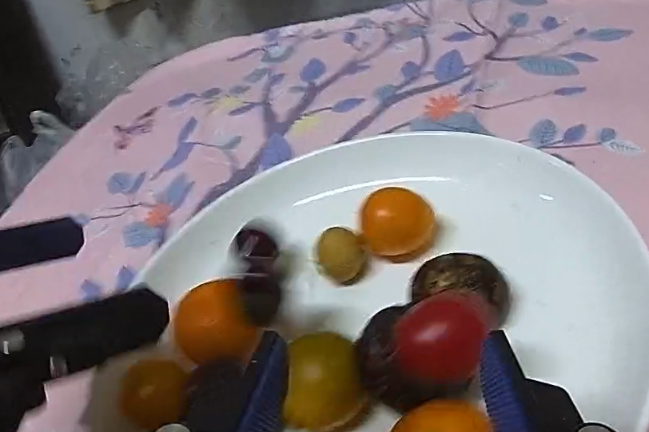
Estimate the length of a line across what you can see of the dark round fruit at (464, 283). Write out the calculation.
Physical span ≈ 4.0 cm
Edge pixels: (418, 269), (509, 298)
Span in pixels = √((509 − 418)² + (298 − 269)²) = 96 px
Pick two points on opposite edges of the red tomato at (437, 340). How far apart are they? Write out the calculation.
Physical span ≈ 3.1 cm
Edge pixels: (425, 378), (454, 290)
Span in pixels = √((454 − 425)² + (378 − 290)²) = 93 px
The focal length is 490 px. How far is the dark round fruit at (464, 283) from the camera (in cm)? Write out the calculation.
Depth = focal length × physical span / span in pixels = 490 × 4.0 / 96 = 20.4 cm
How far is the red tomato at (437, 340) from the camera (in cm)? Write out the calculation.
Depth = focal length × physical span / span in pixels = 490 × 3.1 / 93 = 16.3 cm
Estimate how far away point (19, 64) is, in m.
1.171
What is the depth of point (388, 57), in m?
0.428
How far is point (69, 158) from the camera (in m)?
0.486
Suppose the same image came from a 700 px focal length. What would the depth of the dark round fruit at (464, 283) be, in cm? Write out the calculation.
Depth = focal length × physical span / span in pixels = 700 × 4.0 / 96 = 29.2 cm
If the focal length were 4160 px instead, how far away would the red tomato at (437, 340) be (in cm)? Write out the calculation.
Depth = focal length × physical span / span in pixels = 4160 × 3.1 / 93 = 138.7 cm
